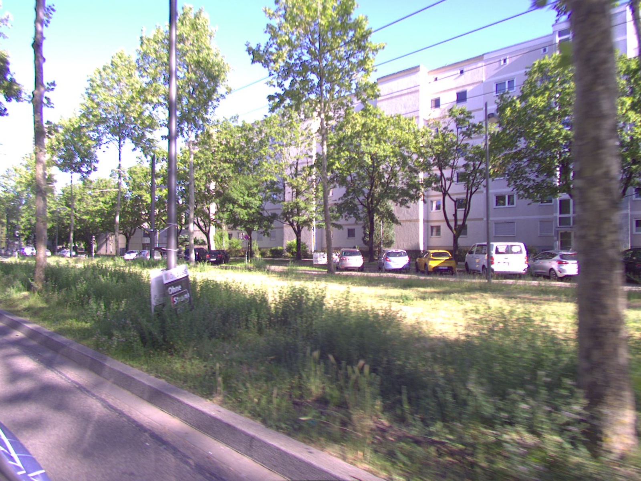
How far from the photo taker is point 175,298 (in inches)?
371

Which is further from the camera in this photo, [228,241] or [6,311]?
[228,241]

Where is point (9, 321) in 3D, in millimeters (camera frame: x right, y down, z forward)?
(-5958, 1510, 7666)

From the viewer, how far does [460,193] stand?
41.9 meters

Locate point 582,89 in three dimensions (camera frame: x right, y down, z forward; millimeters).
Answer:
(1615, -901, 2453)

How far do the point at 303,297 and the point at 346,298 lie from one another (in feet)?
3.62

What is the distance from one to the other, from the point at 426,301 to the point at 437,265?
47.7 feet

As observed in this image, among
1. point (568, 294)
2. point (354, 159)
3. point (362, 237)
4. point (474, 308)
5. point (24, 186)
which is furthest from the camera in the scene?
point (24, 186)

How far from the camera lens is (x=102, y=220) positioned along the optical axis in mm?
67904

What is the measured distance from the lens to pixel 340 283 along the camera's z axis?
14.3 m

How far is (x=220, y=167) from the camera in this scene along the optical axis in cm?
3926

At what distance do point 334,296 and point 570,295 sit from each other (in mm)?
5952

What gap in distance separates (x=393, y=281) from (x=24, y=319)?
11076mm

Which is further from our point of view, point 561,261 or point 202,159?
point 202,159

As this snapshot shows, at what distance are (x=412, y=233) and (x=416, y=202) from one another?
28.6 ft

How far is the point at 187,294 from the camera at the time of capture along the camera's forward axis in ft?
29.0

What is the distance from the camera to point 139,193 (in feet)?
176

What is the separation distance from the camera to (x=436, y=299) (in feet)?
30.7

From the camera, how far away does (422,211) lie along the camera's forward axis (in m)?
43.5

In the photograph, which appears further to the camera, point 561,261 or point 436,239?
point 436,239

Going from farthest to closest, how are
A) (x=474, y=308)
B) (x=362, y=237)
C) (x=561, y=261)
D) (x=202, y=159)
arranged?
(x=362, y=237), (x=202, y=159), (x=561, y=261), (x=474, y=308)

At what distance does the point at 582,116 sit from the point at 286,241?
53.3 m

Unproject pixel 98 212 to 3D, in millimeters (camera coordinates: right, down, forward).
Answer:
(-37079, -4609, 66935)
